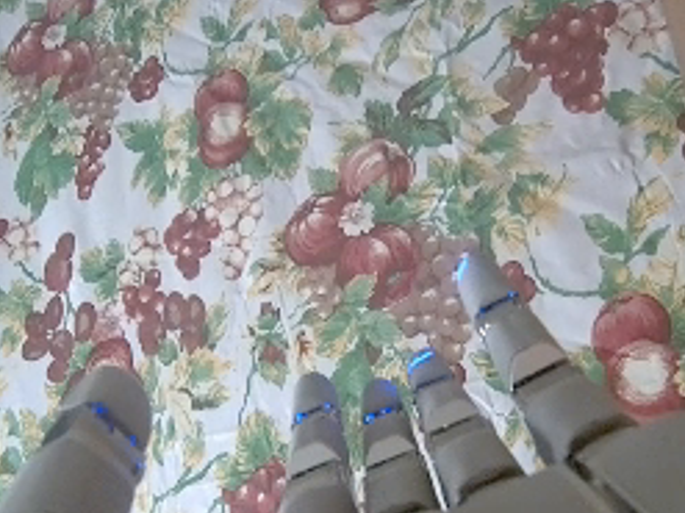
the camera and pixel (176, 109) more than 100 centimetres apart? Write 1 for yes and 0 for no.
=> 0
